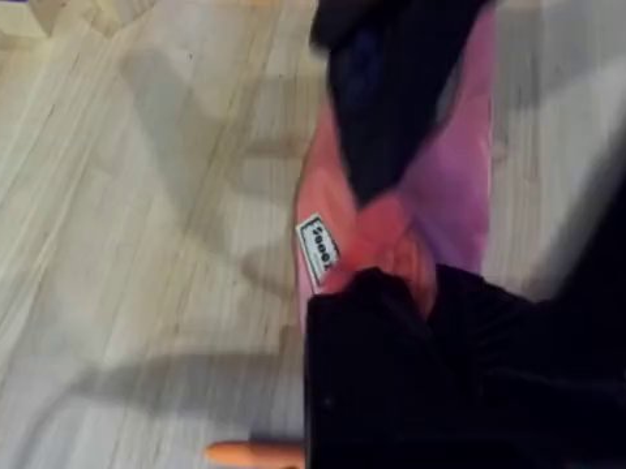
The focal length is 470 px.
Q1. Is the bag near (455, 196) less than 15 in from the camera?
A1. Yes.

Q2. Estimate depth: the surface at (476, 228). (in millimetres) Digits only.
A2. 208

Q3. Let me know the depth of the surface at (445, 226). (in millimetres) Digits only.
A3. 200

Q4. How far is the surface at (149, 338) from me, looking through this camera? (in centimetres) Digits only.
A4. 24.7

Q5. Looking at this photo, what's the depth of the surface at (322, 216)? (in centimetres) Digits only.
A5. 20.6

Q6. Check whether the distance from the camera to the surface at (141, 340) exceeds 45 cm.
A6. No.

